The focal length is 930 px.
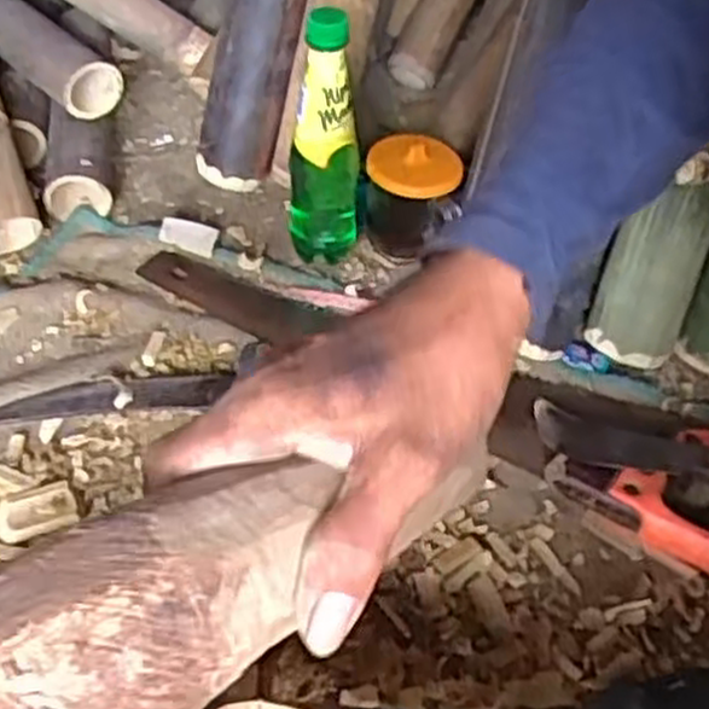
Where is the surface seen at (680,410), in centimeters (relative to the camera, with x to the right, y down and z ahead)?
(24.3, 4.0, 70.4)

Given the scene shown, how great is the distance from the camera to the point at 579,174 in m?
0.338

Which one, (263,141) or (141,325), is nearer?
(141,325)

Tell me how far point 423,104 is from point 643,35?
0.632 metres

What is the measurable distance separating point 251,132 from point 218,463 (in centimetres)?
50.8

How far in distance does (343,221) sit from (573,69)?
440 millimetres

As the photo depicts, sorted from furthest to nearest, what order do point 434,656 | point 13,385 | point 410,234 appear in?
point 410,234, point 13,385, point 434,656

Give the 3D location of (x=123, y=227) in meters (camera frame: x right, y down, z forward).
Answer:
(-0.199, -0.110, 0.795)

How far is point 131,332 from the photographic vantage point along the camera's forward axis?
2.337ft

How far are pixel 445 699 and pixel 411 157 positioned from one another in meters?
0.407

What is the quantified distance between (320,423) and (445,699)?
26.7cm

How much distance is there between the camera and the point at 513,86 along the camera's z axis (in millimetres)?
713

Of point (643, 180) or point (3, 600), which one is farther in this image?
point (643, 180)

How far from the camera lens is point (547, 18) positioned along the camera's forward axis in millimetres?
677

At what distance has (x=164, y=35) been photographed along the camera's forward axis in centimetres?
91.0

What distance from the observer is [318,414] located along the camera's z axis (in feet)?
1.050

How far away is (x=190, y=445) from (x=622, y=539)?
0.379 metres

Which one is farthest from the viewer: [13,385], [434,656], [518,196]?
[13,385]

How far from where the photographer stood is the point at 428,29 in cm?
93.8

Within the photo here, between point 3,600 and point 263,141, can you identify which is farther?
point 263,141

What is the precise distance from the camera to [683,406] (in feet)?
2.319

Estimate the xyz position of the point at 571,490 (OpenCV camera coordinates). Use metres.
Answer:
(0.143, 0.088, 0.628)

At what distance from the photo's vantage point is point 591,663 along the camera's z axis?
22.28 inches
